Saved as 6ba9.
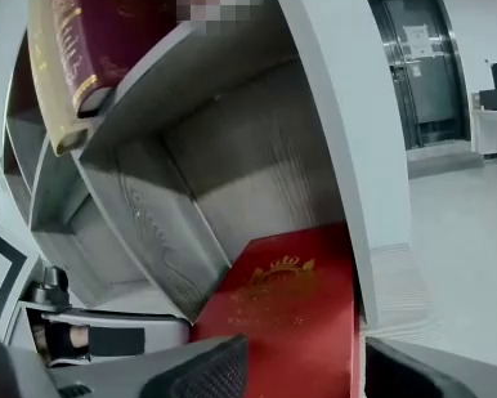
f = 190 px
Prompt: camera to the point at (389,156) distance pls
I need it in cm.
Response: 20.3 cm from the camera.

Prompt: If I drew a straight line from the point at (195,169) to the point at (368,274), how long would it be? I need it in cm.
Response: About 28.5 cm, straight-line.

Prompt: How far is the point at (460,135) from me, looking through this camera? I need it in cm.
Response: Somewhere near 164.7 cm.

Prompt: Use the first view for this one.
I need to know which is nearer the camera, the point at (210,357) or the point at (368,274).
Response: The point at (210,357) is closer.

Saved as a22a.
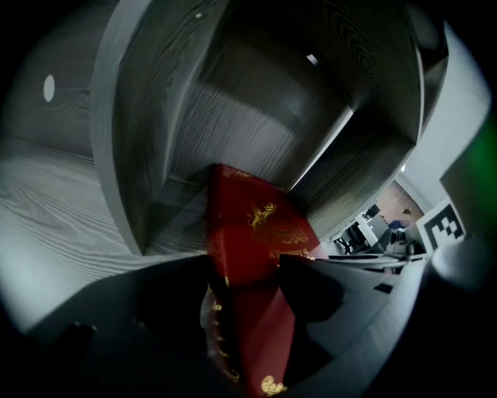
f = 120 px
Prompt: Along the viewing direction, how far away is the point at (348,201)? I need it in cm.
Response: I'd estimate 15.0 cm.

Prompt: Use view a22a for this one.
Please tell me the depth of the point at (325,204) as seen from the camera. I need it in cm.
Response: It's roughly 18.2 cm from the lens.

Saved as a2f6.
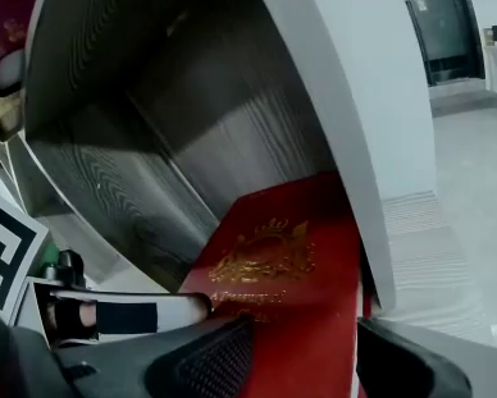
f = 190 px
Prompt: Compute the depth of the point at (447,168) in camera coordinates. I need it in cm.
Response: 85.0 cm or so.

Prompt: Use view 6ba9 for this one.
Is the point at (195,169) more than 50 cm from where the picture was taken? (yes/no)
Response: no

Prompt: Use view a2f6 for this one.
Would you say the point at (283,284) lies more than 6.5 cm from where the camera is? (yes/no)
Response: yes

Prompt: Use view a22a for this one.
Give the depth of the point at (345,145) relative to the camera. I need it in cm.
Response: Its depth is about 16.3 cm.

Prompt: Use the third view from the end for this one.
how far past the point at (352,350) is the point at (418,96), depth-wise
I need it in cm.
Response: by 174.9 cm

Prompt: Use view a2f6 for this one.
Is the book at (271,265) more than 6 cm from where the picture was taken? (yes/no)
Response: yes

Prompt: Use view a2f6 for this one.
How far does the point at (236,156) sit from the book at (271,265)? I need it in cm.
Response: Close to 14.9 cm.

